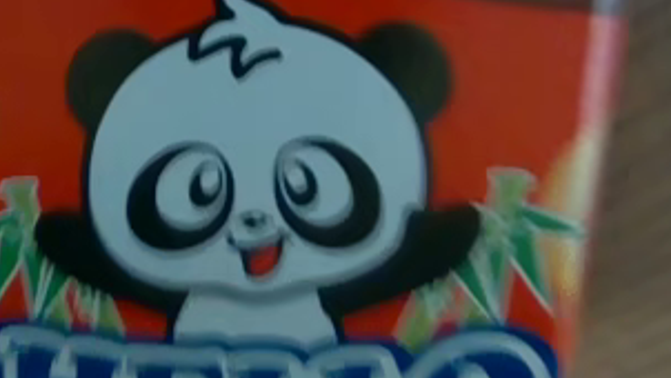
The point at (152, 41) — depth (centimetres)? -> 6 cm
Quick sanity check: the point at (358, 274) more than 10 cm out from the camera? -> No
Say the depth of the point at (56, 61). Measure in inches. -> 2 in
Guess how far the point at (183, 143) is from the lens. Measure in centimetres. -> 6 cm
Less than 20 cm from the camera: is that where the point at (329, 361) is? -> Yes
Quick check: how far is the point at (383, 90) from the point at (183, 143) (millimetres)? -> 17 mm
